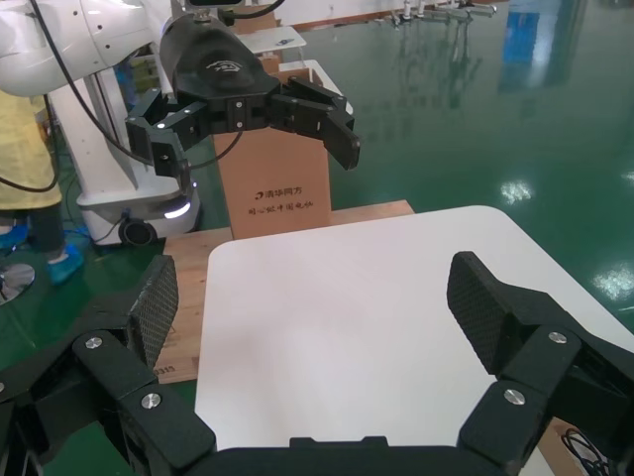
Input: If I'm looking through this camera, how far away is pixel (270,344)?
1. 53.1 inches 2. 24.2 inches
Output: 2.
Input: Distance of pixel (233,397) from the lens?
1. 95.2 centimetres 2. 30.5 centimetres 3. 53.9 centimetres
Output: 3.
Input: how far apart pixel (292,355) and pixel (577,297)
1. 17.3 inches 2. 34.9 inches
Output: 1.
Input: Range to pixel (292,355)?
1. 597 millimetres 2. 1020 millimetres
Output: 1.
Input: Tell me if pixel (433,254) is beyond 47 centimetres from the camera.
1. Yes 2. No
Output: 1.
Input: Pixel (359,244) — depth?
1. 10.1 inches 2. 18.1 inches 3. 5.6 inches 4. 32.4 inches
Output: 4.
